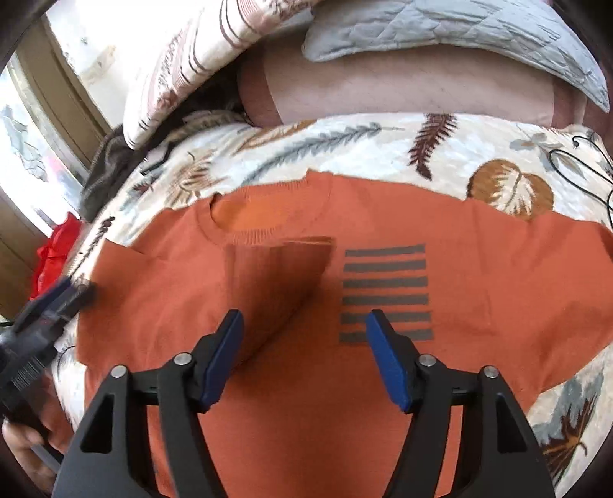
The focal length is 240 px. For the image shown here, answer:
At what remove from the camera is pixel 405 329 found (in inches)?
6.00

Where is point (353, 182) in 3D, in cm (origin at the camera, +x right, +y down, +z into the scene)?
(5.1, -7.2, 23.3)

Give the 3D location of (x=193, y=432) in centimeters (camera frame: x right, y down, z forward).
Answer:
(-2.9, 4.8, 4.3)

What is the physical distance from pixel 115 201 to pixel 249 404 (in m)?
0.61

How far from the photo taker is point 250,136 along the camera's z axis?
429mm

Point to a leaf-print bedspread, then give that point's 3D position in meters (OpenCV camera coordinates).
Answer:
[344, 149], at (0.055, -0.140, 0.298)

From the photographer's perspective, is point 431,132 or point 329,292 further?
point 431,132

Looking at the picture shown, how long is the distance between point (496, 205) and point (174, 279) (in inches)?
14.11

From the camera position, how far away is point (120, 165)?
1.580 ft

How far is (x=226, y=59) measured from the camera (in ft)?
0.85

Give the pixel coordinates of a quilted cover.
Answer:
(478, 34)

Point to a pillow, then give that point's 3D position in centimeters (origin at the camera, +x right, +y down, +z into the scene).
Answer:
(441,95), at (25.2, -28.8, 30.6)

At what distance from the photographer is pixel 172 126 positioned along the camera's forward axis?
0.47 metres

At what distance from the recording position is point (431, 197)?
0.20 m

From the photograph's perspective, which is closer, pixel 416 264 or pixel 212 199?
pixel 416 264

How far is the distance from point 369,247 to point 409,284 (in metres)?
0.05

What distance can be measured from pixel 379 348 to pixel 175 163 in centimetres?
50.2

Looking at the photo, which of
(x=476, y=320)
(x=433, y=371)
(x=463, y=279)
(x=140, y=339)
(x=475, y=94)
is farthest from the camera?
(x=475, y=94)

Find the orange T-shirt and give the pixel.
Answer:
(344, 383)

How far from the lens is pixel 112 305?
23.1 cm

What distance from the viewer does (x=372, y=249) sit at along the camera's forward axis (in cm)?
19.6
